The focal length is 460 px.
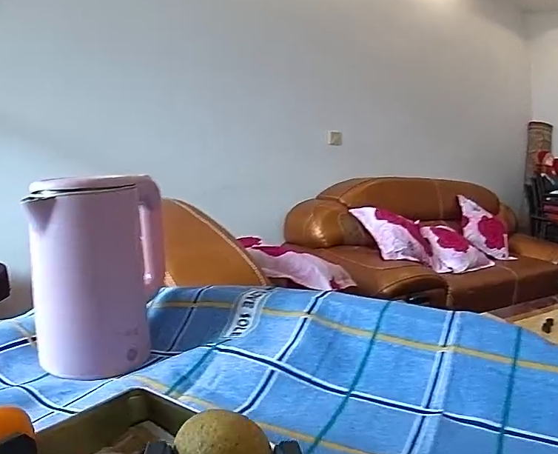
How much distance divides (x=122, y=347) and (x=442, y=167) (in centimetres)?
334.0

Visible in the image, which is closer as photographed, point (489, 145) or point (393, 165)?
point (393, 165)

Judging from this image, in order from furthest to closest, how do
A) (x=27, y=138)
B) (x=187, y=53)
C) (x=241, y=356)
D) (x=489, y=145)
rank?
(x=489, y=145) → (x=187, y=53) → (x=27, y=138) → (x=241, y=356)

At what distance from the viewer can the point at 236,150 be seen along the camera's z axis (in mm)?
2582

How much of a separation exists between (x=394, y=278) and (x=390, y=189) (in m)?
0.958

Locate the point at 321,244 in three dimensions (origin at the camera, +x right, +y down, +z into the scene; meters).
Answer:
(0.232, 0.089, 2.489)

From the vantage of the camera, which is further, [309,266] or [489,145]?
[489,145]

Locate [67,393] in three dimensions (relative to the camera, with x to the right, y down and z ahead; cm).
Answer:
(-21.4, 16.3, 40.2)

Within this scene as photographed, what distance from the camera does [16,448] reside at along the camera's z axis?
15.4 cm

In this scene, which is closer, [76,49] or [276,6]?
[76,49]

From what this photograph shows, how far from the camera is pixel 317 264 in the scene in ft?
5.330

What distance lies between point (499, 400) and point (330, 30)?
2.856 metres

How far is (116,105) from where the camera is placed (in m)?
2.225

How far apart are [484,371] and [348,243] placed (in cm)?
208.8

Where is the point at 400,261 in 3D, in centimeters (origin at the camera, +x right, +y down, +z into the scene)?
(61.3, 15.2, 223.6)

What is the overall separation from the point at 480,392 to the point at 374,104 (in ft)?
9.443

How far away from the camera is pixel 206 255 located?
1248mm

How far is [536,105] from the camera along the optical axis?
13.114 ft

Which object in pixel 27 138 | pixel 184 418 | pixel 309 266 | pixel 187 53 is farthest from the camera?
pixel 187 53

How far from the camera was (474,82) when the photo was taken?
139.79 inches

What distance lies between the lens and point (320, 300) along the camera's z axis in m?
0.518

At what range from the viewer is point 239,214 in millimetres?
2633

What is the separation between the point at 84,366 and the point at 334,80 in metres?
2.734
